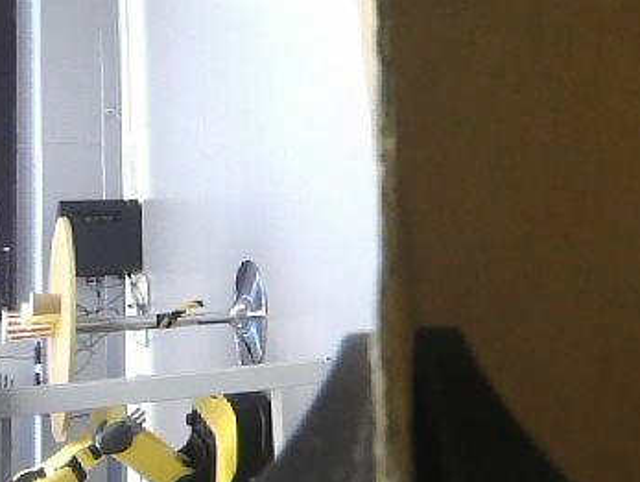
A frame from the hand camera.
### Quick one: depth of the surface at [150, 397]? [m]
1.64 meters

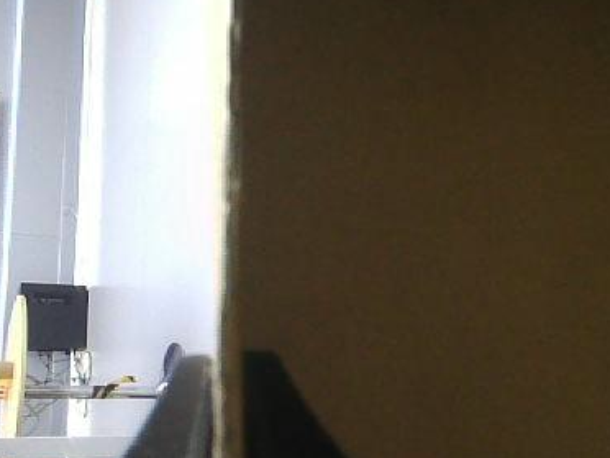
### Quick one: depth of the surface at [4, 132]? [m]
4.70 meters

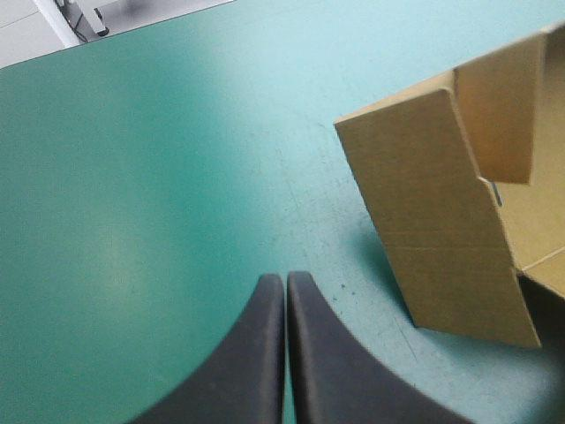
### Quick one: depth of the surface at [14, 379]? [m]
0.39 meters

